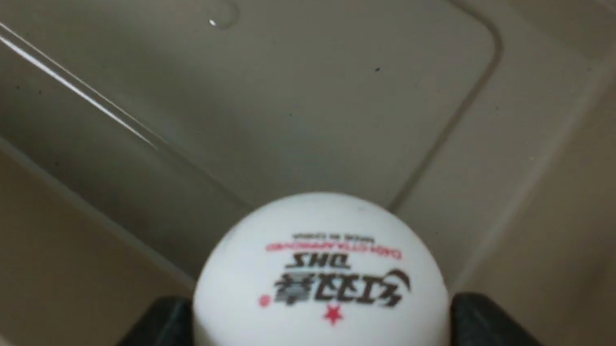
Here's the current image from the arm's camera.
pixel (x=304, y=54) z distance from camera ... 25.3 centimetres
pixel (x=525, y=157) camera range ... 24.8 centimetres
pixel (x=241, y=60) depth from viewpoint ... 25.3 centimetres
deeper object, pixel (x=508, y=300) vs pixel (x=285, y=166) ... pixel (x=285, y=166)
pixel (x=612, y=21) camera depth ... 25.4 centimetres
pixel (x=338, y=283) depth ... 10.0 centimetres
